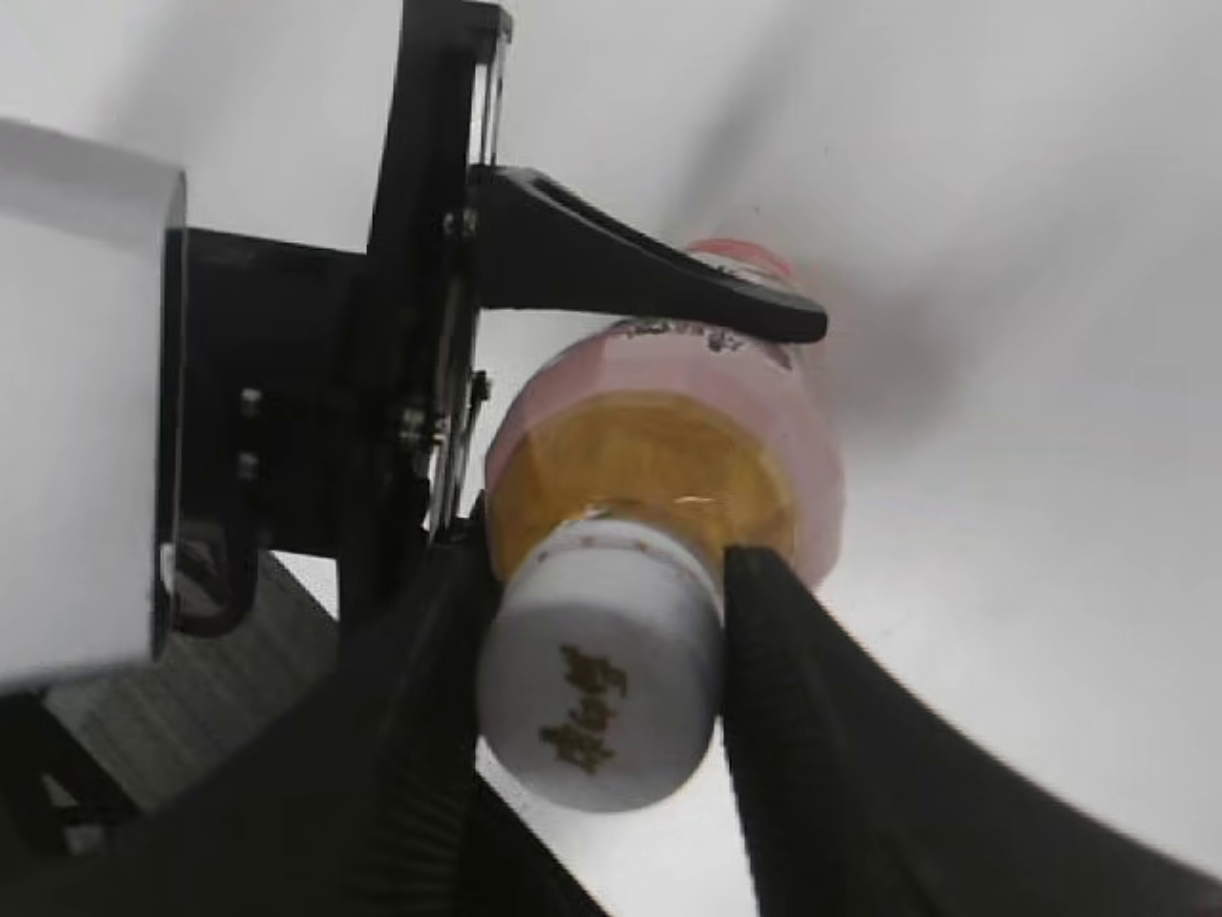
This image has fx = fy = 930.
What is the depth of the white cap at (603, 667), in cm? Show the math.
Physical size ≈ 3.2 cm
Endpoints: (569, 806), (639, 525)
Size in the image = sqrt((639 - 569)^2 + (806 - 525)^2) = 290 px
Depth = focal length * physical size / size in the image = 930 * 3.2 / 290 = 10.3 cm
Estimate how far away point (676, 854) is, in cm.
31.4
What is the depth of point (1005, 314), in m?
0.283
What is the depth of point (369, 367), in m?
0.161
